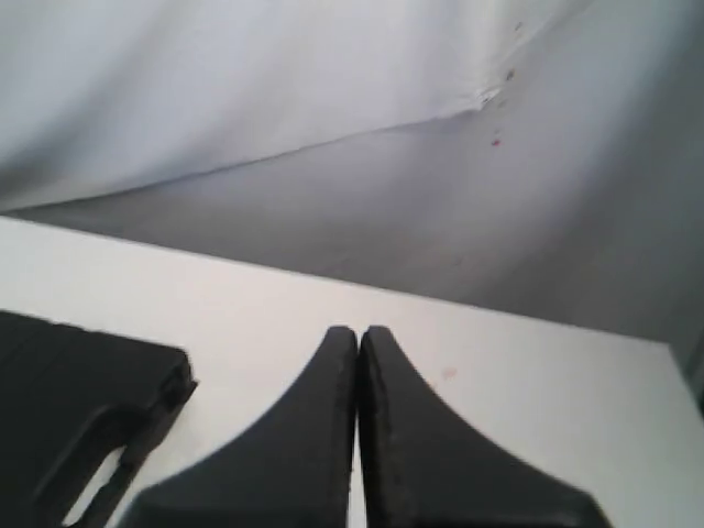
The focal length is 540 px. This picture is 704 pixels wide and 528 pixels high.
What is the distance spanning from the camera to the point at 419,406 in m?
0.082

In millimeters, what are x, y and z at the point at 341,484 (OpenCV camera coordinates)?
(-1, 26, 59)

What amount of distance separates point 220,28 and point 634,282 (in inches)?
32.94

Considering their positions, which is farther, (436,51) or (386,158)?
(386,158)

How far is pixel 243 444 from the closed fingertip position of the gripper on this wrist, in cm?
5.3

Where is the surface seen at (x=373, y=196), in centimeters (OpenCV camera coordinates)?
(4.1, -8.4, 97.7)

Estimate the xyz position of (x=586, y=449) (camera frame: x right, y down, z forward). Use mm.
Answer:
(237, 208, 551)

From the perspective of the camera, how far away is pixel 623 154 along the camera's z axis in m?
0.873

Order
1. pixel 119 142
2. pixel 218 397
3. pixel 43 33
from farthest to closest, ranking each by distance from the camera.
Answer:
pixel 119 142 > pixel 43 33 > pixel 218 397

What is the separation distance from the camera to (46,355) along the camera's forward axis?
0.509m

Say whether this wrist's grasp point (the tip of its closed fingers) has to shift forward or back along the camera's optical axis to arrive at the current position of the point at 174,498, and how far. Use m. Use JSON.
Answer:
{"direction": "back", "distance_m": 0.066}

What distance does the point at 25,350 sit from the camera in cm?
51.1

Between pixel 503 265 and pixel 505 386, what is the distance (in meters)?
0.433

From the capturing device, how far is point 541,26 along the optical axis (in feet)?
2.616

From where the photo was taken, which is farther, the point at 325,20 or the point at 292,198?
the point at 292,198

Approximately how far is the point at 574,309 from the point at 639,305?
11.3cm

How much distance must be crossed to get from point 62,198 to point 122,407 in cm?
72.6

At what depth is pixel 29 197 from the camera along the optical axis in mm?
1061

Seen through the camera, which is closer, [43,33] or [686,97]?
[686,97]

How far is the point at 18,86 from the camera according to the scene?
941 mm

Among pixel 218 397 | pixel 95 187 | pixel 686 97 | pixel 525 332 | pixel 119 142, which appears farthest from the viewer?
pixel 95 187

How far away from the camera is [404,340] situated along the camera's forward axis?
0.663m

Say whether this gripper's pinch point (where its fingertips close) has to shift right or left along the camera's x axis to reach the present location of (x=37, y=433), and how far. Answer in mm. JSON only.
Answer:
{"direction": "left", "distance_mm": 255}

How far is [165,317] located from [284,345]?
151mm

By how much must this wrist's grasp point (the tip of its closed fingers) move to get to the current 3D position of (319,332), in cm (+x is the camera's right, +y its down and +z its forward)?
(-4.0, 7.6, 54.0)

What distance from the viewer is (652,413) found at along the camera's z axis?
1.973 ft

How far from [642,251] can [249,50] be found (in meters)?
0.749
